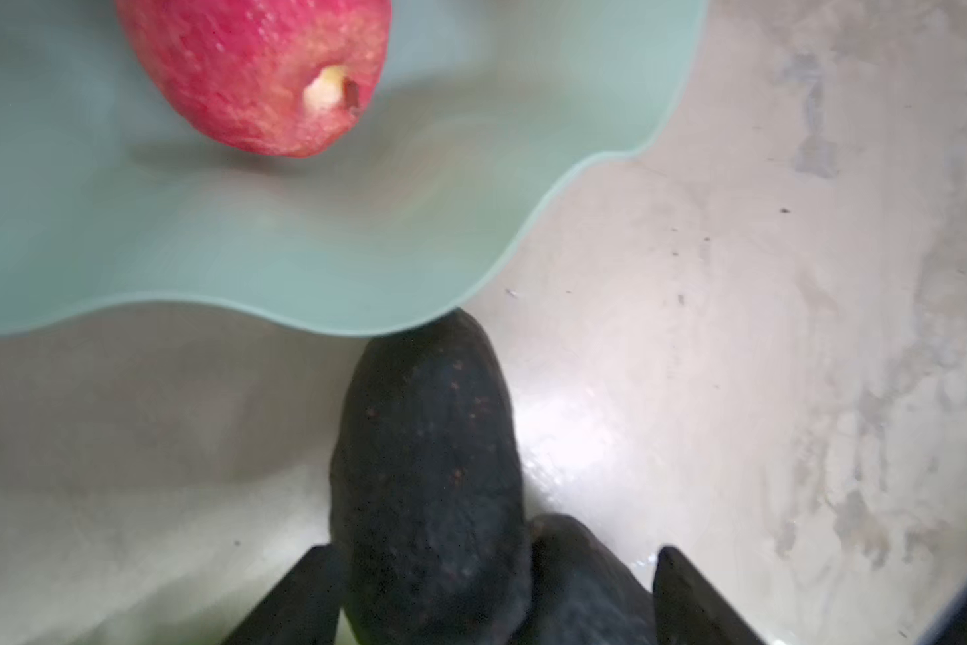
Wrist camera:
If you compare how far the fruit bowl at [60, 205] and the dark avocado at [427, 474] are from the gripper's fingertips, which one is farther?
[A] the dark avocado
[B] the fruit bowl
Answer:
B
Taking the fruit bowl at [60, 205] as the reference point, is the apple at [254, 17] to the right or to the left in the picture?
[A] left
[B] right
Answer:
B
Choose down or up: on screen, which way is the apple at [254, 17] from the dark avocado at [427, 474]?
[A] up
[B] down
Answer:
A
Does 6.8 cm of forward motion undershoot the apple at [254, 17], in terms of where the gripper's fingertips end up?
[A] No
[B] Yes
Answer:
A
